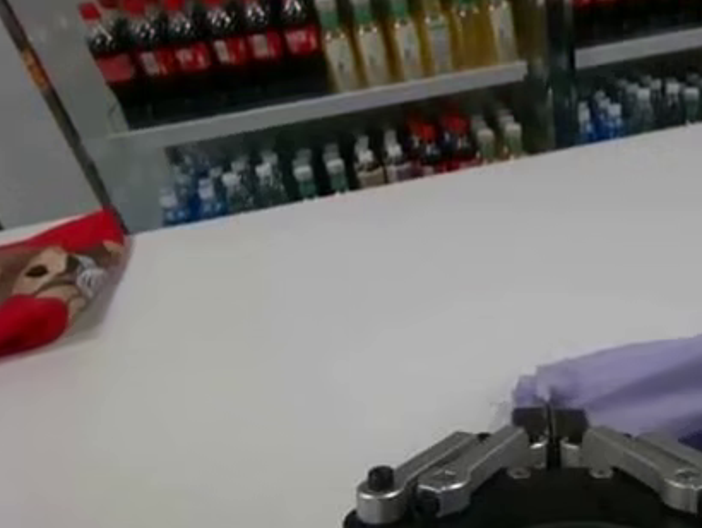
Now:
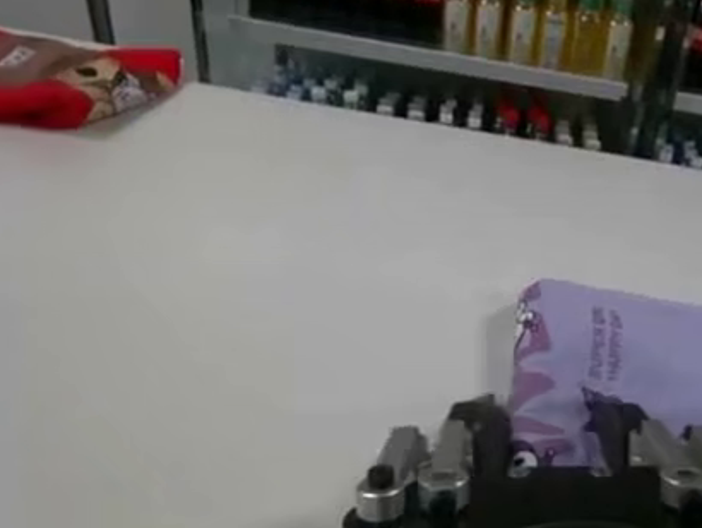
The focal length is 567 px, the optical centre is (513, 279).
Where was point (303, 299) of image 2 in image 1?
[390, 425]
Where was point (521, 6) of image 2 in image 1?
[398, 22]
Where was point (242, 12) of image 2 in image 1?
[121, 128]
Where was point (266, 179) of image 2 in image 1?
[275, 312]
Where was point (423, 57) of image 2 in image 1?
[320, 107]
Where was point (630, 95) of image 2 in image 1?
[531, 70]
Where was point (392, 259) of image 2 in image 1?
[444, 347]
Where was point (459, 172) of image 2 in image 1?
[446, 227]
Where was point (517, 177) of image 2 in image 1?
[501, 211]
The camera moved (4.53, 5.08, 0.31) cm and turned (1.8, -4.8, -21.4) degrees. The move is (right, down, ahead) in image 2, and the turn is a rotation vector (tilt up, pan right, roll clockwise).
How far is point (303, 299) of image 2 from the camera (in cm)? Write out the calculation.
Same point in image 1: (390, 425)
Lens distortion: small
Corrected for the turn = (390, 425) rotated by (-1.8, 4.8, 21.4) degrees = (390, 395)
Disparity in y = 395 − 299 = 96 px
Pixels from centre = 395 − 279 = 116 px
Depth = (focal length × move down − pixels from centre × move ahead) / disparity = (567 × 5.08 − 116 × 0.31) / 96 = (2880.36 − 35.96) / 96 = 2844.4 / 96 = 29.6 cm
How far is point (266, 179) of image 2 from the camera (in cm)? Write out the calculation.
Same point in image 1: (275, 312)
Lens distortion: small
Corrected for the turn = (275, 312) rotated by (-1.8, 4.8, 21.4) degrees = (329, 250)
Disparity in y = 250 − 179 = 71 px
Pixels from centre = 250 − 279 = -29 px
Depth = (focal length × move down − pixels from centre × move ahead) / disparity = (567 × 5.08 − (-29) × 0.31) / 71 = (2880.36 − (-8.99)) / 71 = 2889.35 / 71 = 40.7 cm
